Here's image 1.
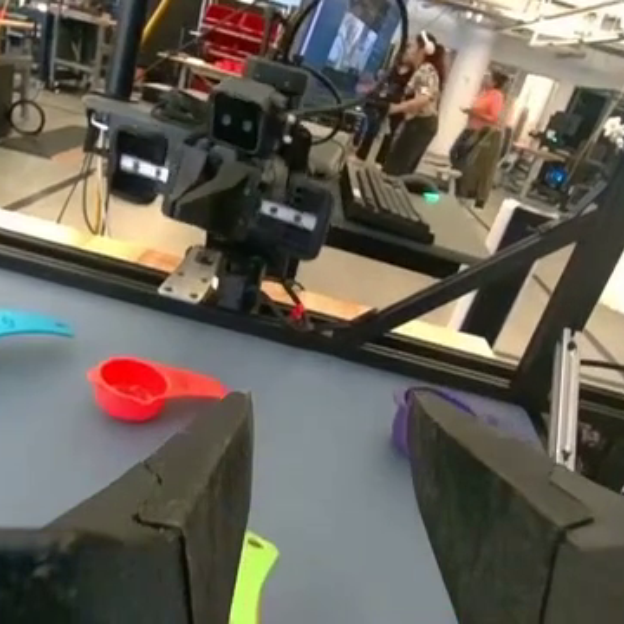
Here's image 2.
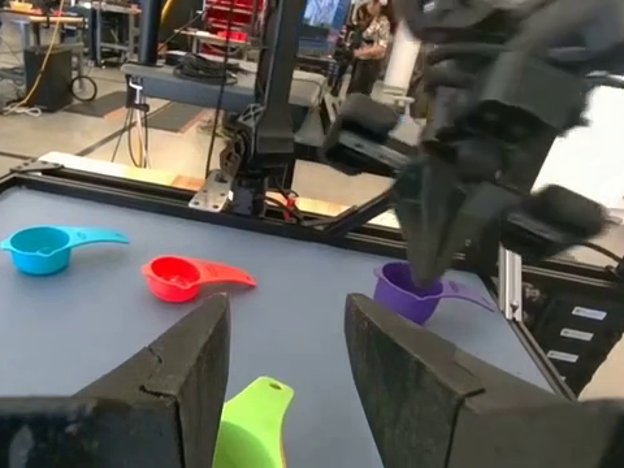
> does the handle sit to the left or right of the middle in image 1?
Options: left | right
left
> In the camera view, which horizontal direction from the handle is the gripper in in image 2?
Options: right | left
left
